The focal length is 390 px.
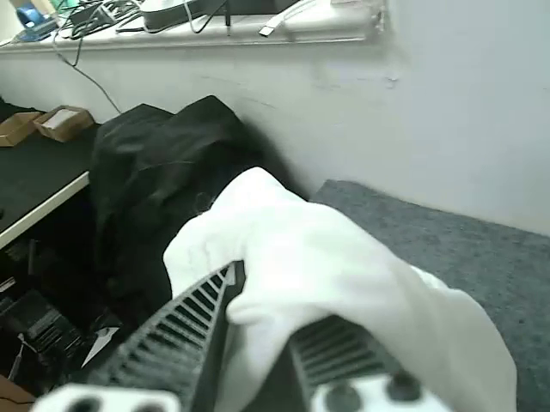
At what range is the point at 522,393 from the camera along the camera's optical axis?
1.153ft

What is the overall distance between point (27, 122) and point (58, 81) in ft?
0.97

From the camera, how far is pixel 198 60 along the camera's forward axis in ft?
2.42

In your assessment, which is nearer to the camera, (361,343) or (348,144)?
(361,343)

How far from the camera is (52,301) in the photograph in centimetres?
162.9

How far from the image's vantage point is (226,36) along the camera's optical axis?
62.0 centimetres

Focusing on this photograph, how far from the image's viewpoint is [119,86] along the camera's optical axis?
1046 mm

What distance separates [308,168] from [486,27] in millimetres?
377

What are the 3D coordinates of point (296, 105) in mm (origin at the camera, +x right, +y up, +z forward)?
(38, 166, 633)

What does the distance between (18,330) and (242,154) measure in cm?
144.9

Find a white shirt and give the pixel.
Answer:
(344, 257)

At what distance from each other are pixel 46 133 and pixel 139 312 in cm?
90.8

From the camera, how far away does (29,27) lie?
1218 mm

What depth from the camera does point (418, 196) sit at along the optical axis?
22.56 inches

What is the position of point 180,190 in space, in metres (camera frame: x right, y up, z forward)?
(-0.146, 0.026, 0.605)

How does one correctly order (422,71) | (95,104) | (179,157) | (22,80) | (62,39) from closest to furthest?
(422,71) → (179,157) → (62,39) → (95,104) → (22,80)

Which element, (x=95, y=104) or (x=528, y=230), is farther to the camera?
(x=95, y=104)

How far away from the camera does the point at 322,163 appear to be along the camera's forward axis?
0.68m
